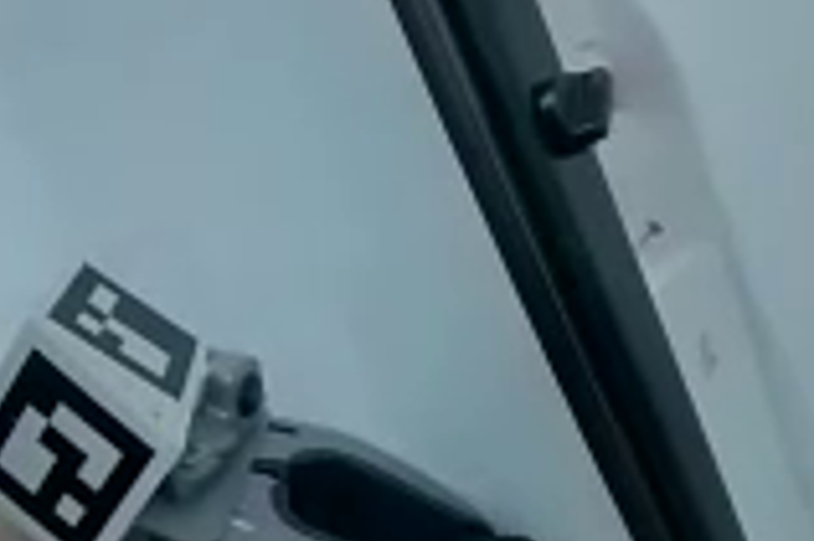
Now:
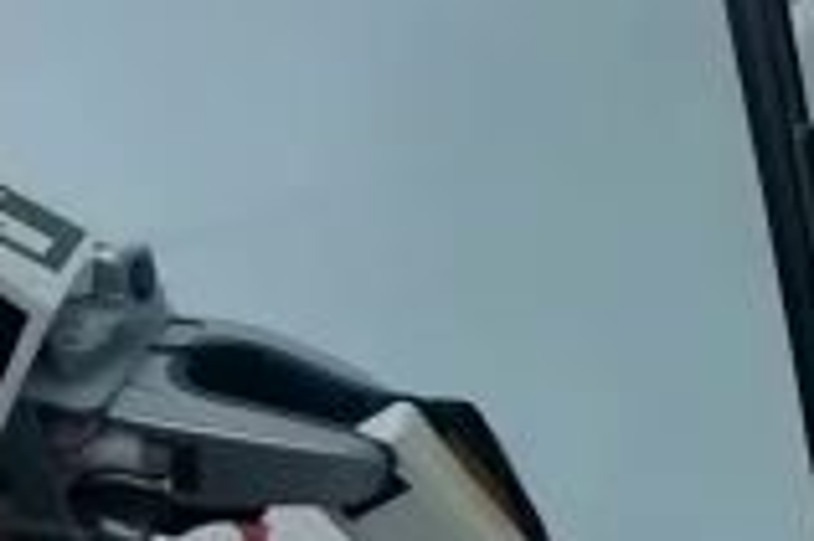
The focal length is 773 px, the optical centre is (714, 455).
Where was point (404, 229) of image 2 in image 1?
[108, 210]
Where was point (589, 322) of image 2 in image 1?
[294, 261]
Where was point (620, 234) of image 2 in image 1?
[296, 152]
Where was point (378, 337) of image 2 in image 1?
hidden
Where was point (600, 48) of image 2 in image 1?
out of view
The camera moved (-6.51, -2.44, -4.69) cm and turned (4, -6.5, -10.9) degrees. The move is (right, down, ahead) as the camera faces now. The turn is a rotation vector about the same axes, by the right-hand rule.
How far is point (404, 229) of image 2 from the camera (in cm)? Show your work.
In image 1: (108, 210)
Lens distortion: too large to triangulate
Depth ≈ 41.3 cm
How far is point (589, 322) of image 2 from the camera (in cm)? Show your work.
In image 1: (294, 261)
Lens distortion: too large to triangulate
Depth ≈ 37.0 cm
